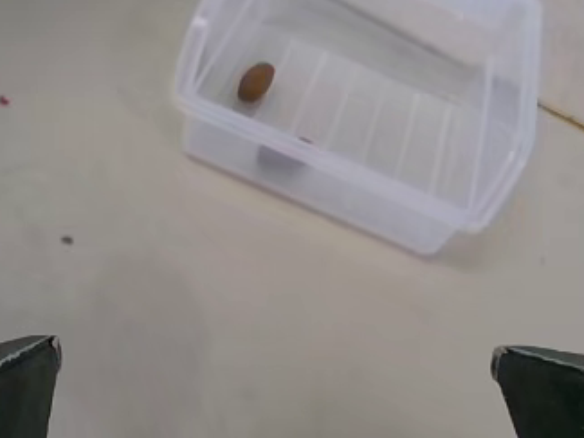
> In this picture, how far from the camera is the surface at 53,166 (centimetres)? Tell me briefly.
The surface at 53,166 is at a depth of 20.2 centimetres.
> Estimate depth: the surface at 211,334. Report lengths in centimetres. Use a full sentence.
The estimated depth of the surface at 211,334 from the camera is 18.2 centimetres.
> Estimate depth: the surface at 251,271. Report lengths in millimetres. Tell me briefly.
The surface at 251,271 sits 201 millimetres from the camera.
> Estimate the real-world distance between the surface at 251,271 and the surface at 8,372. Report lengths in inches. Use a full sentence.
The segment joining the surface at 251,271 and the surface at 8,372 has a length of 4.9 inches.
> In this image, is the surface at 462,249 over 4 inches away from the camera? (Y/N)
Y
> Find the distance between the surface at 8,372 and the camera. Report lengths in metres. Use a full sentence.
From the lens, the surface at 8,372 is about 0.077 metres away.
